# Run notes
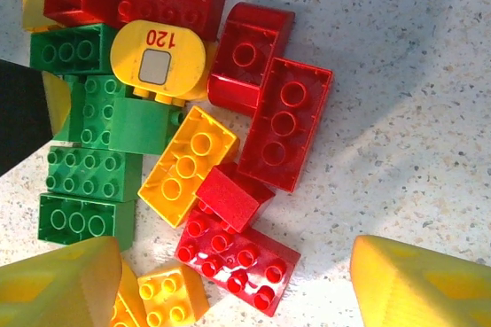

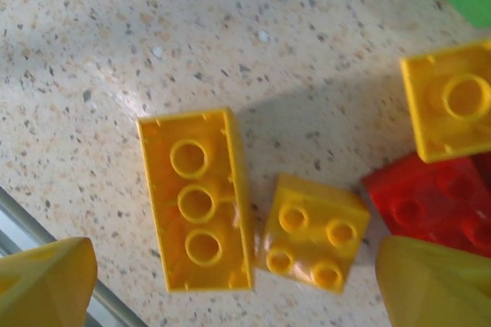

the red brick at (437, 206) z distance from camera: 10.6 cm.
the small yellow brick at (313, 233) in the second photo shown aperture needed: 3.1 cm.
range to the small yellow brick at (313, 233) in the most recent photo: 11.5 cm.
